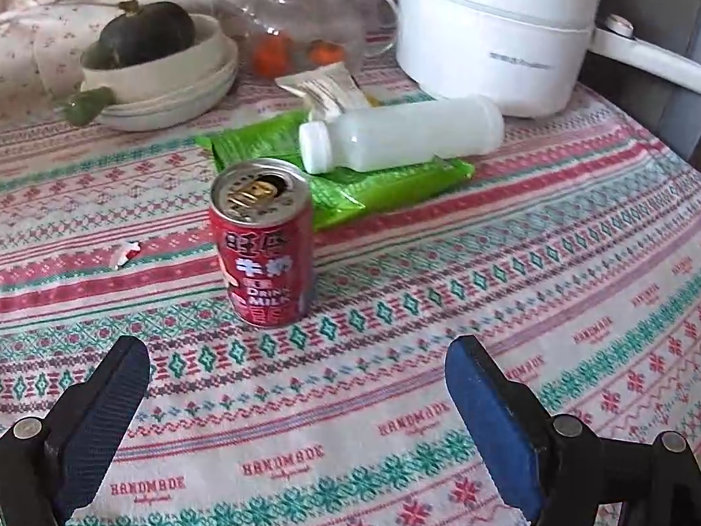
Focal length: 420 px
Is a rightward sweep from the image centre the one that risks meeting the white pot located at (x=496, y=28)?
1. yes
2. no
1.

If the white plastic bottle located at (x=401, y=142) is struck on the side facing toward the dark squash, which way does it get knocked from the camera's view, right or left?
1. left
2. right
2.

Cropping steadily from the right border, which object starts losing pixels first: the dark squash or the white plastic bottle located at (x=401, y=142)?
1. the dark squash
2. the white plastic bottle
2.

